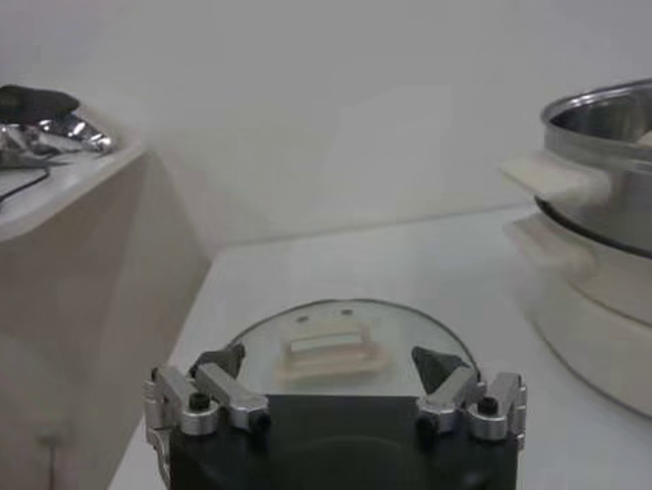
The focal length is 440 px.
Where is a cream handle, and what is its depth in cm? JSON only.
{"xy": [559, 181], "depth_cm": 30.8}
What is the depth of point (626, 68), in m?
0.627
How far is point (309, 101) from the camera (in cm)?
66.5
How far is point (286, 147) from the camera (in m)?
0.695
